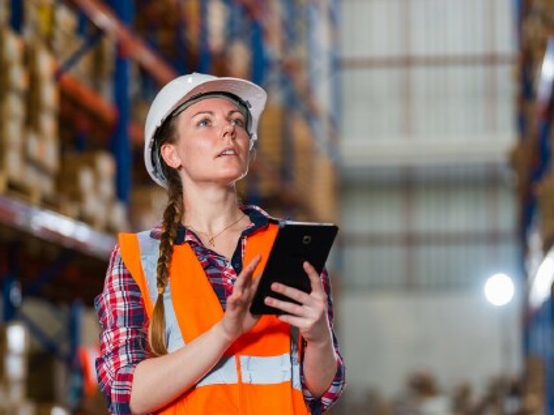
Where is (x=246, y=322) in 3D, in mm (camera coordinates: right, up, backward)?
(-54, -202, -2269)

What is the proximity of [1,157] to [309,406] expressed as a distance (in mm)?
5717

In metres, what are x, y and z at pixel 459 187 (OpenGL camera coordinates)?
(3.73, 0.41, -26.44)

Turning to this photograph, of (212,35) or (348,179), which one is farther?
(348,179)

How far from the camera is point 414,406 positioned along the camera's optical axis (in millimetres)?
23264

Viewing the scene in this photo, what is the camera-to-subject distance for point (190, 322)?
2374mm

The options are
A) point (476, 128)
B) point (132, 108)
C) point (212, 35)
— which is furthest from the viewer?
point (476, 128)

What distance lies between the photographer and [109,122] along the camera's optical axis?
11.8 meters

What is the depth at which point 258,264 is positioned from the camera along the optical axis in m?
2.39

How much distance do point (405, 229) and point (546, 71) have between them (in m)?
14.6

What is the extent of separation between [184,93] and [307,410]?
66 cm

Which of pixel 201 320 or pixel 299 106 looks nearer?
pixel 201 320

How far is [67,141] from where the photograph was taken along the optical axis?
1321cm

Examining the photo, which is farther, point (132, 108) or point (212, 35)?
point (212, 35)

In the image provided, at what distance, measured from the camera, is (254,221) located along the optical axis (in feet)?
8.42

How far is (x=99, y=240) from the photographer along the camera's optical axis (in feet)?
32.6

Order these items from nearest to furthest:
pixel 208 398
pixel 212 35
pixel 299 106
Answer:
pixel 208 398
pixel 212 35
pixel 299 106

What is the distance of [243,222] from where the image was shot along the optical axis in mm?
2574

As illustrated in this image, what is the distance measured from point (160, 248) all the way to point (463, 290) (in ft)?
78.8

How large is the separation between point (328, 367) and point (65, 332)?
15.7 m

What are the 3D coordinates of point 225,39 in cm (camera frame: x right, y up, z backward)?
(-63, 204, -1580)

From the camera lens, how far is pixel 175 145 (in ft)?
8.50

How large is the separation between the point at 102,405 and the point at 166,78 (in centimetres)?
619
